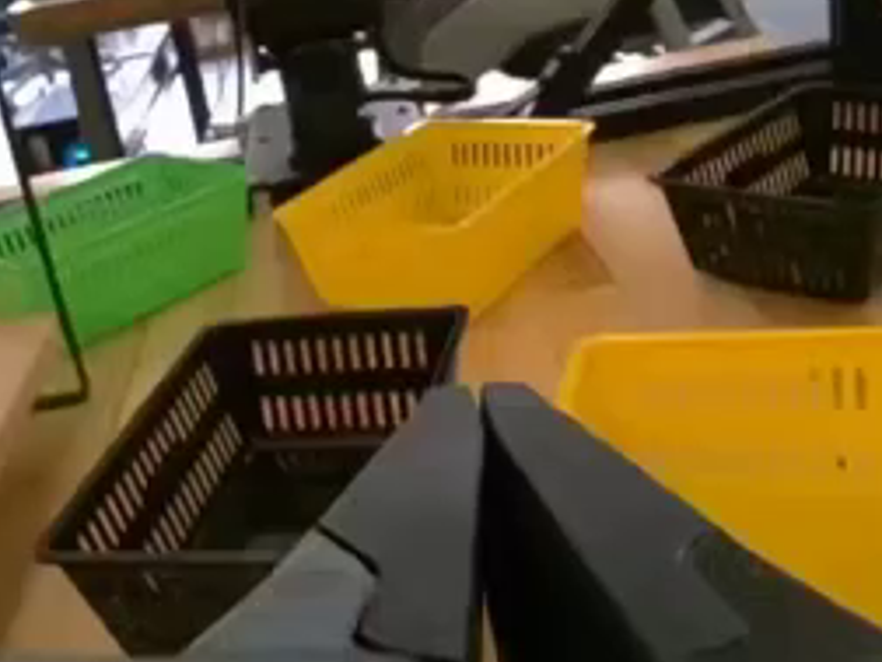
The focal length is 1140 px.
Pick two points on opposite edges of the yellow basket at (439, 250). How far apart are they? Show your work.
Physical span ≈ 16.3 cm
Edge pixels: (281, 209), (579, 220)
Span in the image = √((579 − 281)² + (220 − 209)²) = 298 px
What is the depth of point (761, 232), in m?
0.519
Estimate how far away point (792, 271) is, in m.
0.516
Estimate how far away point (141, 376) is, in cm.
56.4
